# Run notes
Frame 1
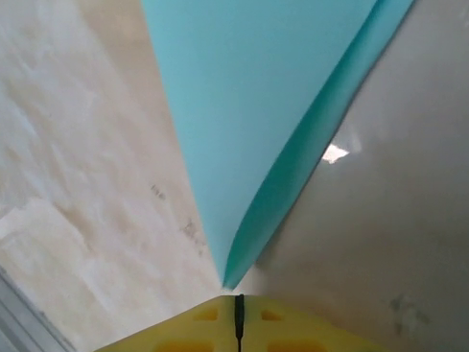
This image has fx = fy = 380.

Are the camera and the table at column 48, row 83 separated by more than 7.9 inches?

no

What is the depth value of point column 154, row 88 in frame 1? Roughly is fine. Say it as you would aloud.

four inches

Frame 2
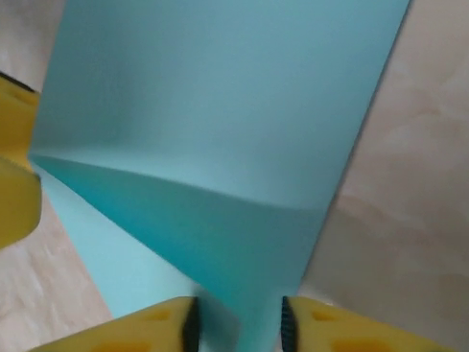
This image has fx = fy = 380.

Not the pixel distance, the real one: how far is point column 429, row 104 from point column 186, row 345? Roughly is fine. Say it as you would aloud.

three inches

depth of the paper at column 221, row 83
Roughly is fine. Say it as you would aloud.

five inches

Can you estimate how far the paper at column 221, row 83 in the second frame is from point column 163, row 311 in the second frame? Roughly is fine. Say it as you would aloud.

three inches

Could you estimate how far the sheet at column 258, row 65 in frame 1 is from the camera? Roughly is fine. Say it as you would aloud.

three inches

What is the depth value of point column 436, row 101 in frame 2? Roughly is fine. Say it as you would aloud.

four inches

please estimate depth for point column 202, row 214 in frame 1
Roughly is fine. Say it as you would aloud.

four inches

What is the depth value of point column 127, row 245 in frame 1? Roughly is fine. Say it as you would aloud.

five inches

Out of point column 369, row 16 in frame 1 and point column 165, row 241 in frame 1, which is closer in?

point column 369, row 16 in frame 1

